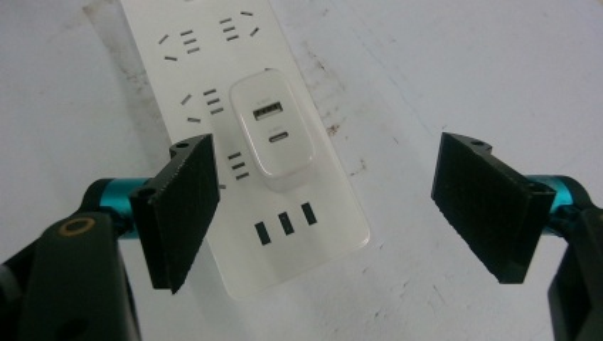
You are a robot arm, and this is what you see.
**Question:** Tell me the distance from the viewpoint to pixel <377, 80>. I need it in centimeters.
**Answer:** 22.8 cm

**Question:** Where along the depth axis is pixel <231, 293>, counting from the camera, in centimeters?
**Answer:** 16.3 cm

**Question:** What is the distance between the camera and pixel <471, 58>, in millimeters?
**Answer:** 238 mm

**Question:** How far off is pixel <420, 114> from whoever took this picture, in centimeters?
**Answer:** 22.6 cm

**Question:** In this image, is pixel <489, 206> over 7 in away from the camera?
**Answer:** No

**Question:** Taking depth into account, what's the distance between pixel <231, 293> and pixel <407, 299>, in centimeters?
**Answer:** 11.5 cm

